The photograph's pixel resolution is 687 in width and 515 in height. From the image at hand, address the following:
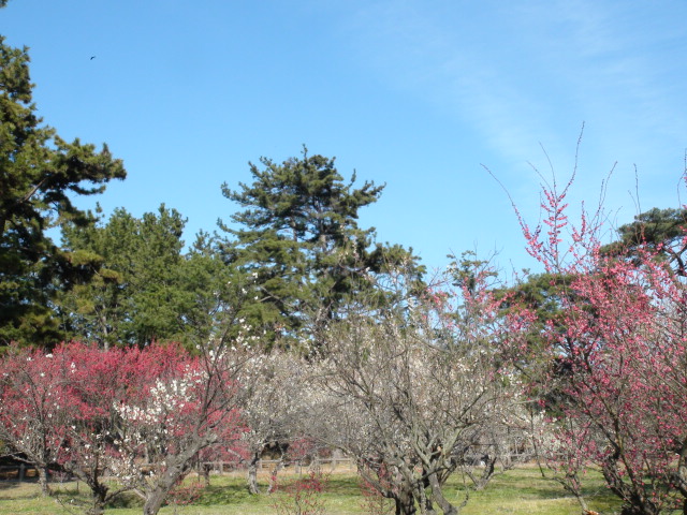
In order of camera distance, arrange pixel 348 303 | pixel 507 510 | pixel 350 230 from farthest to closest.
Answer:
pixel 350 230
pixel 507 510
pixel 348 303

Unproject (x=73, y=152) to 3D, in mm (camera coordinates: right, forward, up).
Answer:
(-8007, 17453, 3104)

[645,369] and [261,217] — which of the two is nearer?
[645,369]

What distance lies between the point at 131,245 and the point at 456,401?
1263 inches

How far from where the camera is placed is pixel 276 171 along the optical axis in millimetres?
39844

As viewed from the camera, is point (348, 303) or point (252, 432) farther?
point (252, 432)

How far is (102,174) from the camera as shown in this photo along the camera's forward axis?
717 inches

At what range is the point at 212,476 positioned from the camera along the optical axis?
27.1m

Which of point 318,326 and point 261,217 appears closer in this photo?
point 318,326

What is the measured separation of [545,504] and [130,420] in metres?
11.3

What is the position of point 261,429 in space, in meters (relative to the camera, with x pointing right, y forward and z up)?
(-2.90, 20.75, -6.07)

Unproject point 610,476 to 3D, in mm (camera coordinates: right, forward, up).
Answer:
(3683, 8125, -3031)

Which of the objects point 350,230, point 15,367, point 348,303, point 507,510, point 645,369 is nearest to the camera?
point 645,369

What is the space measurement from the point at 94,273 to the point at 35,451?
6.87 meters

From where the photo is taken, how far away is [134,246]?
3634 cm

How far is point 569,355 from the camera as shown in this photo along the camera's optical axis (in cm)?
673

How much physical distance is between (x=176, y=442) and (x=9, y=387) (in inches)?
420

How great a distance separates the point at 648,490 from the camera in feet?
50.5

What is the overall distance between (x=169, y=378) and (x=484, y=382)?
14058 mm

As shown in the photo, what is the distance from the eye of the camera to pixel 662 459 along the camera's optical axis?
24.7 feet

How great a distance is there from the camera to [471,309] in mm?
8242

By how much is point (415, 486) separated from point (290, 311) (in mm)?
26400

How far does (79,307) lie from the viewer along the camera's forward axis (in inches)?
822
